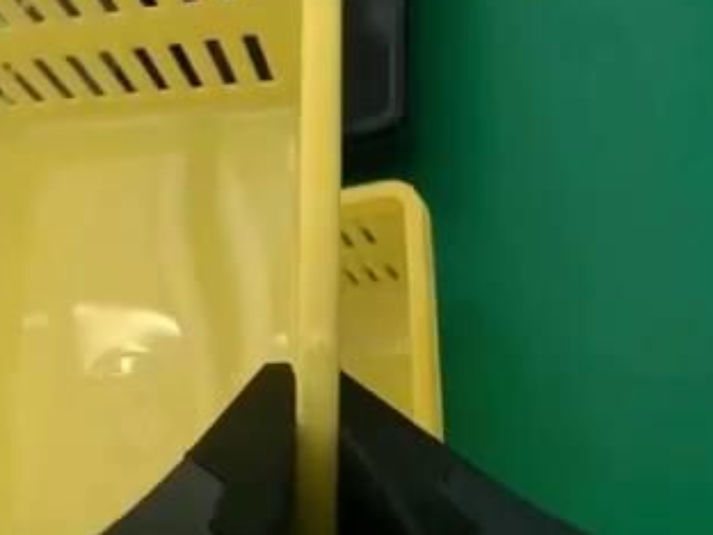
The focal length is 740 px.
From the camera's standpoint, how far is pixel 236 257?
154 mm

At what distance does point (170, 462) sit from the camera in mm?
149

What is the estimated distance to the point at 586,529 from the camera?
220 mm

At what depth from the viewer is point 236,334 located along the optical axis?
15.1 cm

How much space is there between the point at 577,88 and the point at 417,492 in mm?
217

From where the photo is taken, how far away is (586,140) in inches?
10.00

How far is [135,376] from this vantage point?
0.15m

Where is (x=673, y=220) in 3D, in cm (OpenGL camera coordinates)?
(9.3, 1.4, -23.8)

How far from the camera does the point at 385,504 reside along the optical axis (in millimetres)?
71

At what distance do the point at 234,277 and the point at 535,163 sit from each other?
138 millimetres

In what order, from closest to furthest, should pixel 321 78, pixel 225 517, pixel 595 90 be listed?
pixel 225 517, pixel 321 78, pixel 595 90

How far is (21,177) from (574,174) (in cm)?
17.1

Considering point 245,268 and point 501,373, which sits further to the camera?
point 501,373

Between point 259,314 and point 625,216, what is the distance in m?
0.14

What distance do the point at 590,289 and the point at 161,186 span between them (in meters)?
0.14

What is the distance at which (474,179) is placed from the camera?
0.862 ft

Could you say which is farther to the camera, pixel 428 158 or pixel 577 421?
pixel 428 158

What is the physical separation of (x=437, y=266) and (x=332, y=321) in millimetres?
170

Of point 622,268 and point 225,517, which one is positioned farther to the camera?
point 622,268

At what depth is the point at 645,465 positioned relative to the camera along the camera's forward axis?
220 mm

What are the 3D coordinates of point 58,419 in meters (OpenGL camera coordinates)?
(-0.065, -0.033, -0.154)

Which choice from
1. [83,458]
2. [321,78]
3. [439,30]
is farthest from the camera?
[439,30]

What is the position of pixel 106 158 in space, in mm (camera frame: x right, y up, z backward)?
(-57, 25, -163)
